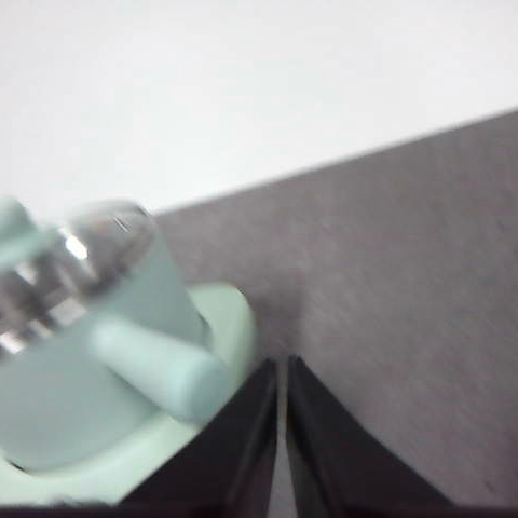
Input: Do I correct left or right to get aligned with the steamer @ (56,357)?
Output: Left
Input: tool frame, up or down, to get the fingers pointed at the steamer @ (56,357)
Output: Down
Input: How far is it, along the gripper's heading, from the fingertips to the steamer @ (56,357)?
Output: Approximately 110 millimeters
